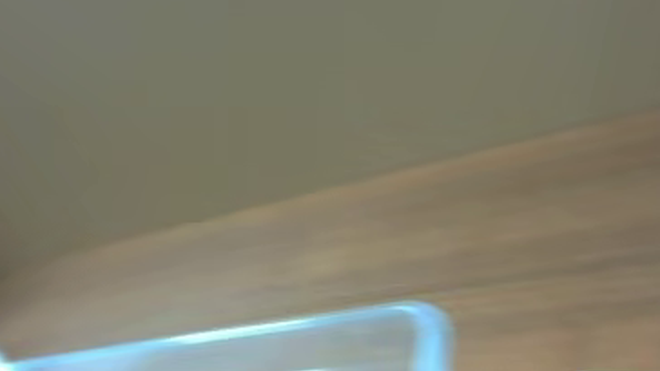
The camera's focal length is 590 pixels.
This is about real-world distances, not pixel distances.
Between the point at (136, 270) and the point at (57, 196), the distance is 21.0 cm.
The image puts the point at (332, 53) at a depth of 61.4 cm.
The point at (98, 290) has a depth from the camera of 71.6 cm.
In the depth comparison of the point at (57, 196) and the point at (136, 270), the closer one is the point at (136, 270).
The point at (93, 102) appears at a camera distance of 73.3 cm.
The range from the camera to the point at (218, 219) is 75.7 cm.
